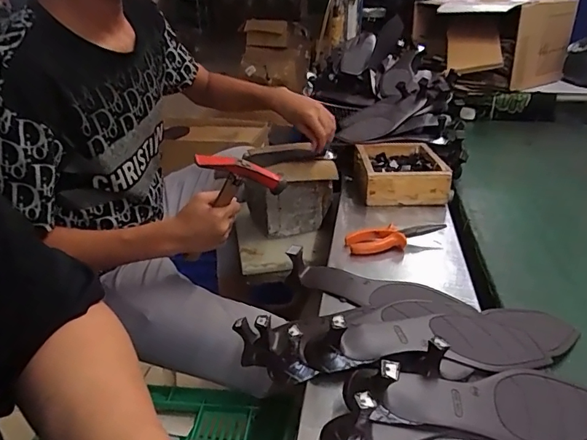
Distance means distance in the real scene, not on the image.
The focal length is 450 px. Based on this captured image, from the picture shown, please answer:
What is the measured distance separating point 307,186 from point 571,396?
23.21 inches

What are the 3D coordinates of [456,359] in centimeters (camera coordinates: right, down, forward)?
(16.8, 14.3, 45.6)

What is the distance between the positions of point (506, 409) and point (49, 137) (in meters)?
0.61

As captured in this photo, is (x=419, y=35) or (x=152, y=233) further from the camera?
(x=419, y=35)

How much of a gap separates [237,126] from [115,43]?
119.8cm

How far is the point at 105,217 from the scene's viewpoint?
0.74 meters

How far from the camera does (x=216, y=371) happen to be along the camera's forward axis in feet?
2.29

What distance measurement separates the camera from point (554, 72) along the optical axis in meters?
1.69

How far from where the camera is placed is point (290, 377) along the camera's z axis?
1.504 ft

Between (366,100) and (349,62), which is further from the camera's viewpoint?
(349,62)

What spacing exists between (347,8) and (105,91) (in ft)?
4.23

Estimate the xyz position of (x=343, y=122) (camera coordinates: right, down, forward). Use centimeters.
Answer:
(11.3, -21.8, 100.7)

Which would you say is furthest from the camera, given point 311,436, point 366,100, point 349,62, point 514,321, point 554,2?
point 554,2

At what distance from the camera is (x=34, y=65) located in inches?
22.78

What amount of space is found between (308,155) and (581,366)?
0.64 metres

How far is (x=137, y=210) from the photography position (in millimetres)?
781

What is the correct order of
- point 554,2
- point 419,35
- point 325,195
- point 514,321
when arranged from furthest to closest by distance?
point 419,35 → point 554,2 → point 325,195 → point 514,321

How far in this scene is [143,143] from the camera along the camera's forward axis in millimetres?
749

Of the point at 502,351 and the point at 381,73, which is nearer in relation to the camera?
the point at 502,351

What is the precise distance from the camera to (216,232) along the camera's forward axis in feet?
2.28

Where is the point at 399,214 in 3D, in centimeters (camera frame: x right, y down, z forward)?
(19.0, -1.0, 79.9)

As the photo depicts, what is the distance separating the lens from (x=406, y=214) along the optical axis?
800 millimetres

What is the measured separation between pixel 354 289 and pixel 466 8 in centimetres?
152.8
